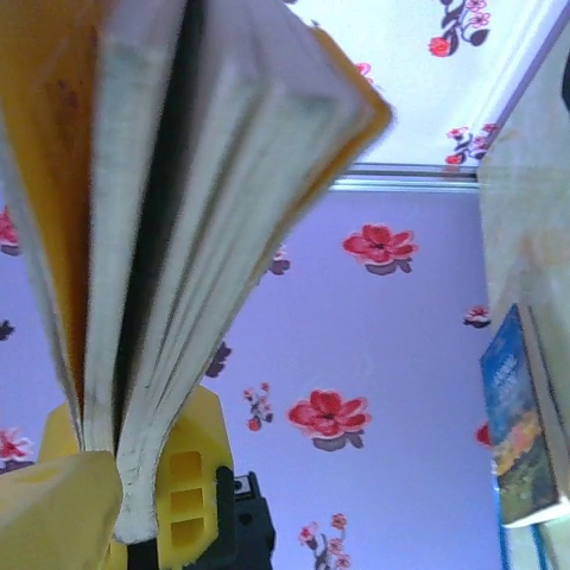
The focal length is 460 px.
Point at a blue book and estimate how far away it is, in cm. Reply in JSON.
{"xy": [530, 448], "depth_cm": 46.6}
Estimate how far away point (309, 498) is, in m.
0.640
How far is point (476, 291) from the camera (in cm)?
72.8
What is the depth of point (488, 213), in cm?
64.6
